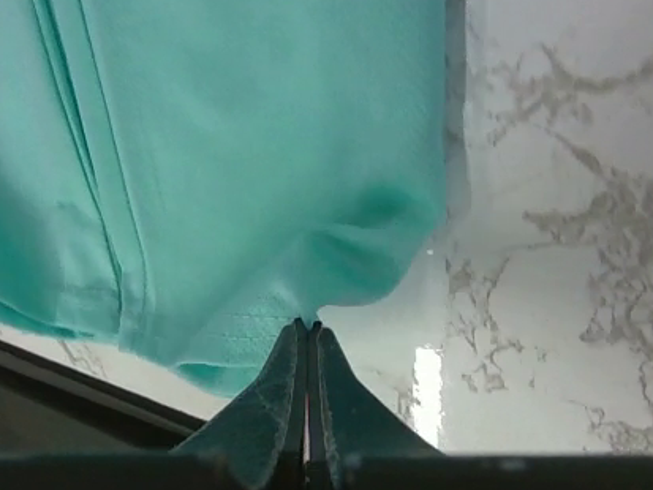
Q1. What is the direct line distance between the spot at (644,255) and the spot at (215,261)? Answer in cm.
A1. Roughly 12.6cm in a straight line.

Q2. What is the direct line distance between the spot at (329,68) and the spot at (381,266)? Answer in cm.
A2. Roughly 5.5cm in a straight line.

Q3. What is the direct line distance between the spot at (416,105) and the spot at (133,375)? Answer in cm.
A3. Roughly 18.4cm in a straight line.

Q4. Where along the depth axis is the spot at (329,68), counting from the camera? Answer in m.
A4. I'd estimate 0.155m.

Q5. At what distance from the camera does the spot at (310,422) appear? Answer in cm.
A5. It's roughly 9.1cm from the lens.

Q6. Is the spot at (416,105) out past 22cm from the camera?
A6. no

